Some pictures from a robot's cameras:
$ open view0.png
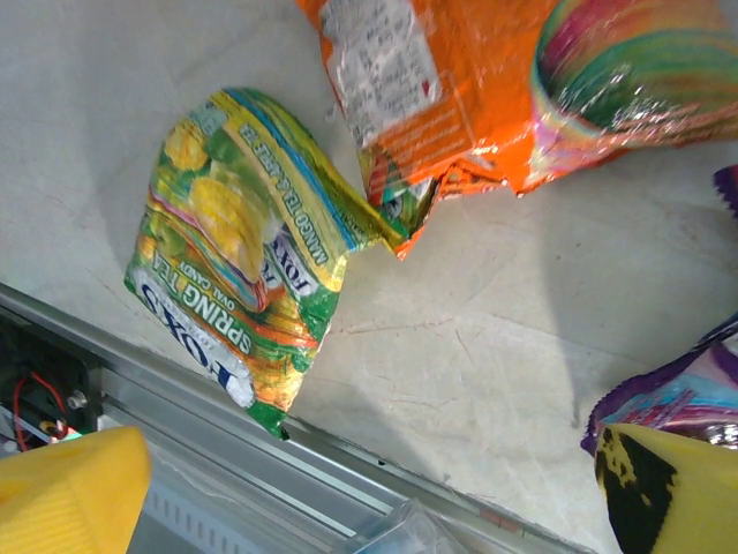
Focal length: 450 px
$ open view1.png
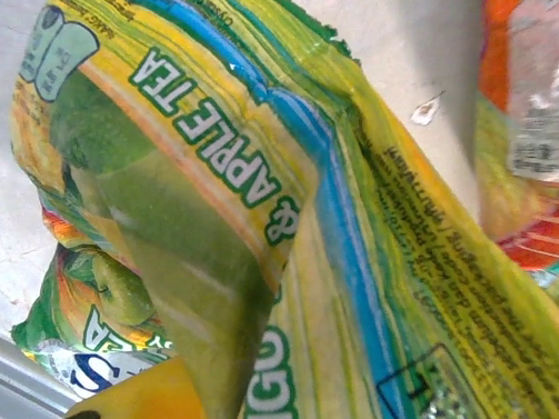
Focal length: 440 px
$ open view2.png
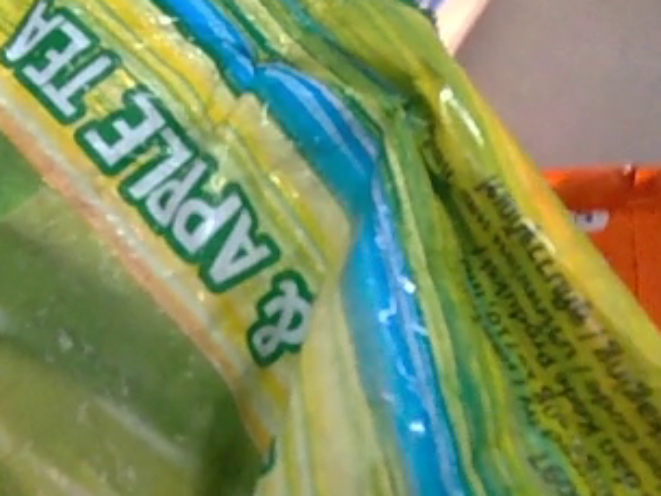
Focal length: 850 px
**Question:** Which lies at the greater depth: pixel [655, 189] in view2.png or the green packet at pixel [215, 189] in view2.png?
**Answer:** pixel [655, 189] in view2.png

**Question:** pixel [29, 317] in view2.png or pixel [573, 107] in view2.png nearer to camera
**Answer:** pixel [29, 317] in view2.png

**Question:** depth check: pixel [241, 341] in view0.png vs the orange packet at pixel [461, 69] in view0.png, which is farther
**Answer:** pixel [241, 341] in view0.png

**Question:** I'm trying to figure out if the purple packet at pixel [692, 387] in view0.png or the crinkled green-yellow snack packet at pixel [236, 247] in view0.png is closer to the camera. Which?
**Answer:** purple packet

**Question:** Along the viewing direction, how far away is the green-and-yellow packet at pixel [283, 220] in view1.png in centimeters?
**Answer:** 6.9

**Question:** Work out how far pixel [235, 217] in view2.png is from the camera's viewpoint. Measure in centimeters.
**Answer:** 6.7

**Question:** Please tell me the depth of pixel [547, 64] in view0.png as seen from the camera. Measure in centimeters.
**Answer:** 12.4

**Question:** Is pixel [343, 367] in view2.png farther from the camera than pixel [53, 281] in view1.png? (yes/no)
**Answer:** No.

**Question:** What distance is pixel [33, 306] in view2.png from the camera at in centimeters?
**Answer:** 6.7

